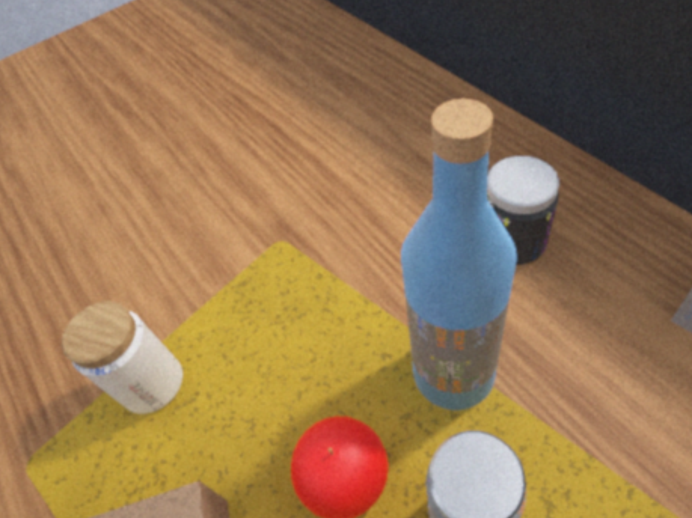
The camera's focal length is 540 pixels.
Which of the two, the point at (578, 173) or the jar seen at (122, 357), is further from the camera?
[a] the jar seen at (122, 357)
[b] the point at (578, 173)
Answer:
[b]
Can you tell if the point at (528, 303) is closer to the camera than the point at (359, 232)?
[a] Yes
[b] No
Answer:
[a]
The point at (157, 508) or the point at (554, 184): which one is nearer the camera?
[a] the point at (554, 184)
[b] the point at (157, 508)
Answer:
[b]
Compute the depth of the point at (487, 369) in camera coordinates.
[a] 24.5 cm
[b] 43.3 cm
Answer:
[b]
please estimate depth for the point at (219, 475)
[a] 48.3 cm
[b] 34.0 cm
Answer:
[a]
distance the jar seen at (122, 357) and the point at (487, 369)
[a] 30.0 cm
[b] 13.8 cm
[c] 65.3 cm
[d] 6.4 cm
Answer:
[a]
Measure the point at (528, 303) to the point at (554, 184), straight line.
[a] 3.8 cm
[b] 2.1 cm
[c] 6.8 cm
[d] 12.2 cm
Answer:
[d]
